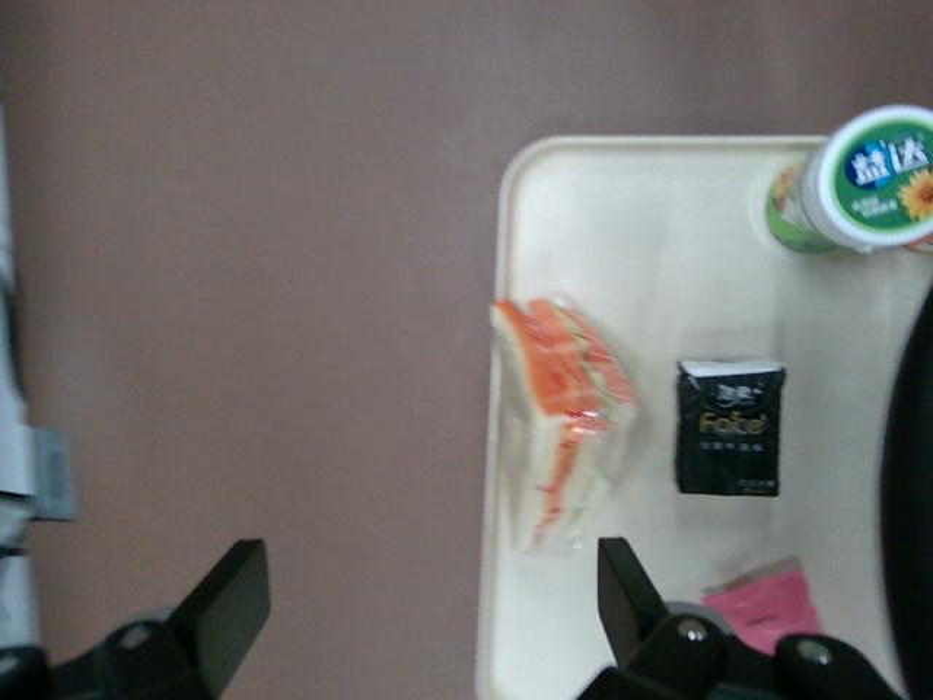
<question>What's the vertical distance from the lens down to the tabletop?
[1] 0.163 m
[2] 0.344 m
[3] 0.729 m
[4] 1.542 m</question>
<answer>2</answer>
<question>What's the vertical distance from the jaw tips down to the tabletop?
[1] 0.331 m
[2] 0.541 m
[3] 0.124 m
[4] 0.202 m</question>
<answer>4</answer>
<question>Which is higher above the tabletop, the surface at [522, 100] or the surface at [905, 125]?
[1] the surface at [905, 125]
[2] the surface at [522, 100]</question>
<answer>1</answer>
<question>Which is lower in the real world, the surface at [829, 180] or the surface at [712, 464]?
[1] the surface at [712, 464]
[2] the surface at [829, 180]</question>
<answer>1</answer>
